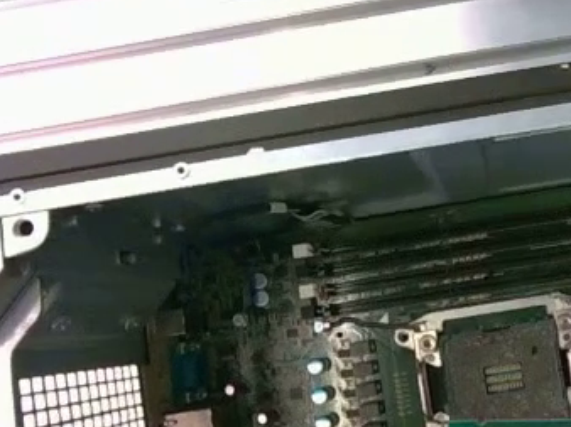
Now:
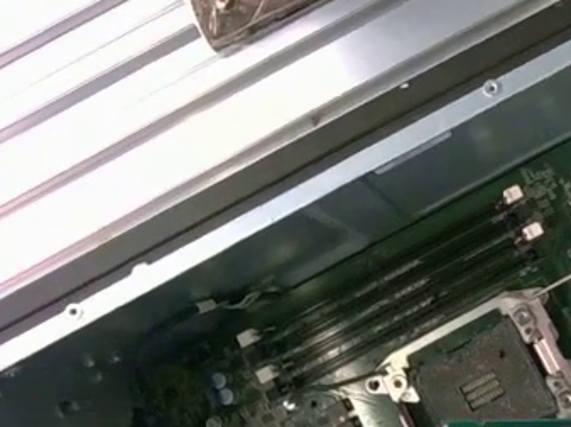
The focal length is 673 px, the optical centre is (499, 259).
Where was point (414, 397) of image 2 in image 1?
[437, 362]
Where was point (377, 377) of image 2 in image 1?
[409, 330]
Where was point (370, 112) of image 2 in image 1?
[523, 80]
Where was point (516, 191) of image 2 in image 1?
out of view
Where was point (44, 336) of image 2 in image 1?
[148, 184]
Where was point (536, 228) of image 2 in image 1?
out of view
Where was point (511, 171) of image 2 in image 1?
out of view
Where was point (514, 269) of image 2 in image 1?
out of view
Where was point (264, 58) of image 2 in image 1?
out of view
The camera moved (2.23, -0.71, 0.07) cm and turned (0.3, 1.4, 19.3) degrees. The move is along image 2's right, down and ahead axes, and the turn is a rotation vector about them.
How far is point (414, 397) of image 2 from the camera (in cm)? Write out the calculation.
In image 1: (437, 362)
Lens distortion: small
Without the rotation = (437, 362) rotated by (-0.3, -1.4, -19.3) degrees = (459, 383)
Disparity in x = 459 - 414 = 45 px
Pixels from centre = 459 - 499 = -40 px
Depth = (focal length * move right - pixels from centre * move ahead) / disparity = (673 * 2.23 - (-40) * 0.07) / 45 = (1500.79 - (-2.8)) / 45 = 1503.59 / 45 = 33.4 cm
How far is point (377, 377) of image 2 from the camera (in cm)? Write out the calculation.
In image 1: (409, 330)
Lens distortion: small
Without the rotation = (409, 330) rotated by (-0.3, -1.4, -19.3) degrees = (422, 362)
Disparity in x = 422 - 377 = 45 px
Pixels from centre = 422 - 499 = -77 px
Depth = (focal length * move right - pixels from centre * move ahead) / disparity = (673 * 2.23 - (-77) * 0.07) / 45 = (1500.79 - (-5.39)) / 45 = 1506.18 / 45 = 33.5 cm
